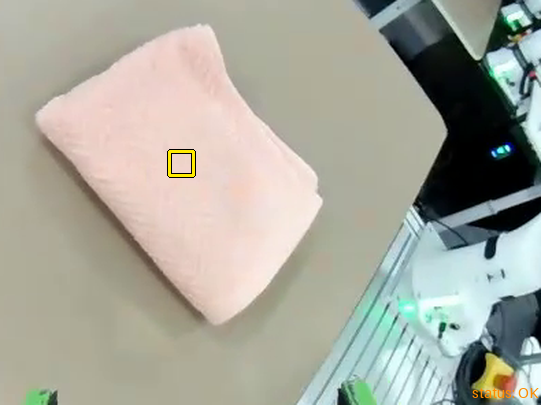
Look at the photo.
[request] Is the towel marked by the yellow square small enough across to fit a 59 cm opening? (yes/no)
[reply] yes
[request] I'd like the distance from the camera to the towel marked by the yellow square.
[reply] approx. 44.7 cm
